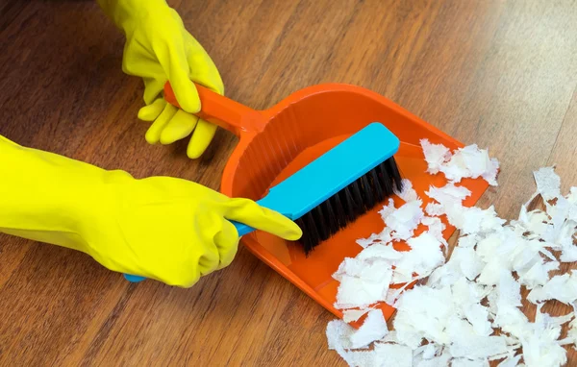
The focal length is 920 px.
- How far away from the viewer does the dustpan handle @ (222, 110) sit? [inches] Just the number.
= 33.0
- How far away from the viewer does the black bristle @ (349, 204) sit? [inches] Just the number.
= 32.7
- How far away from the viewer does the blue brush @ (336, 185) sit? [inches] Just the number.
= 31.2
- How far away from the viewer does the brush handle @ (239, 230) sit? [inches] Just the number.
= 30.0
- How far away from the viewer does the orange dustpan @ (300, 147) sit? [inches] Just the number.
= 34.6
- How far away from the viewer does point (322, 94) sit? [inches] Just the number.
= 33.2
